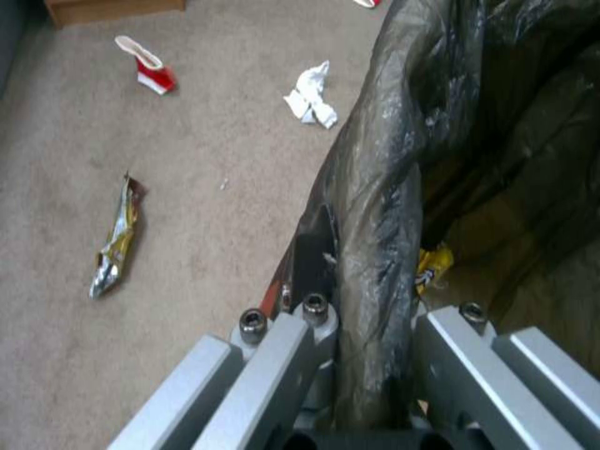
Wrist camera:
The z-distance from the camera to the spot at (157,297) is 53cm.
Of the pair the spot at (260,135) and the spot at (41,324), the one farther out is the spot at (260,135).
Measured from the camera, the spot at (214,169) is 68cm away.
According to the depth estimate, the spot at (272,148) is 70cm from the camera.
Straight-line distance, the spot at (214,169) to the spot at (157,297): 24cm.
